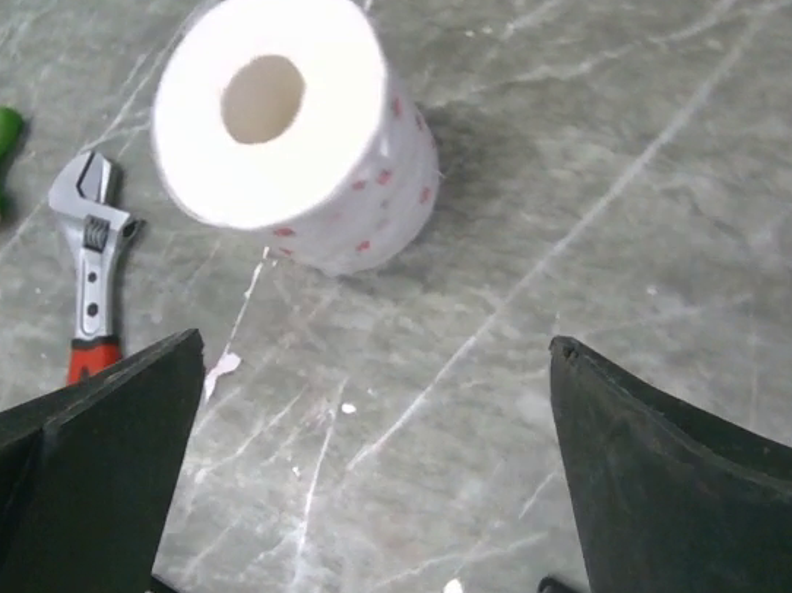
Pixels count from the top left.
If you number the objects in this photo along a horizontal line so that the adjustable wrench seen at (98, 227) gets a larger number than the plain roll seen at (291, 138), do you start counting from the left or right?
right
To move the view from the plain roll seen at (291, 138) over to the adjustable wrench seen at (98, 227), should the camera pan left or right?
left
Assuming they are the same real size, which would fill less of this camera's frame, the plain roll seen at (291, 138) or the adjustable wrench seen at (98, 227)?
the adjustable wrench
Would a student be correct in claiming the camera is closer to the plain roll seen at (291, 138) than to the adjustable wrench seen at (98, 227)?
yes
